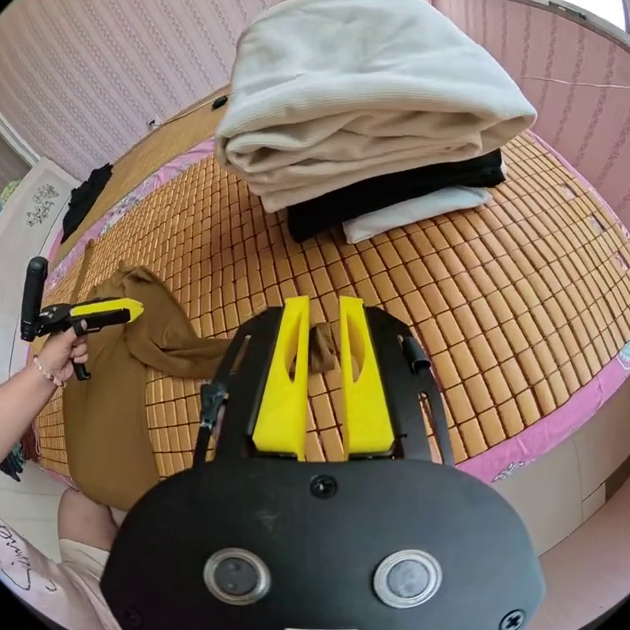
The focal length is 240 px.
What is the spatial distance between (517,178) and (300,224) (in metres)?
0.366

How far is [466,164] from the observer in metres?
0.201

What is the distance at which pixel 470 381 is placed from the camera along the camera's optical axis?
20.6 centimetres

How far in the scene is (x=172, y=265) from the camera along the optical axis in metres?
0.410

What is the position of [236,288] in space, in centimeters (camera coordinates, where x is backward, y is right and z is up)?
(-33.7, -11.5, 3.7)

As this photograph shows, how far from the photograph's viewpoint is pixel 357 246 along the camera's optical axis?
301mm

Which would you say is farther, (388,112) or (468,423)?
(468,423)

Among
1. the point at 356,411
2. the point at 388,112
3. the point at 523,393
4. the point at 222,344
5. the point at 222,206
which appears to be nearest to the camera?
the point at 356,411

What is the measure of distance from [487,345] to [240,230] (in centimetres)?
39.5

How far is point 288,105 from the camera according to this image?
12.7 cm

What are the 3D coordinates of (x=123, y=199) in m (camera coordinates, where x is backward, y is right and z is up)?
(-0.682, -0.747, 0.428)

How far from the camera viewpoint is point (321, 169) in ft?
0.591

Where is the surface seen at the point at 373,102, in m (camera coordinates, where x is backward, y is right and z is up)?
(-0.119, 0.039, 0.144)

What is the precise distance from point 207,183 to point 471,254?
22.30 inches

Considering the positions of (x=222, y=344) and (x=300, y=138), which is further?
(x=222, y=344)

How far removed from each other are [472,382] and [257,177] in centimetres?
28.3

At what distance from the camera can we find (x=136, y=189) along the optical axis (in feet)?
2.172

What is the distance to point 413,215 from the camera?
268mm

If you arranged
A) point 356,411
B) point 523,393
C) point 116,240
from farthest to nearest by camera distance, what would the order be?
1. point 116,240
2. point 523,393
3. point 356,411

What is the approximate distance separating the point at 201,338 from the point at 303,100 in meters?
0.306

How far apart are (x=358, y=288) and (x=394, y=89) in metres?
0.208

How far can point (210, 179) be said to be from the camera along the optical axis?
1.604ft

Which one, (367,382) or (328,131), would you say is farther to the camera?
(328,131)
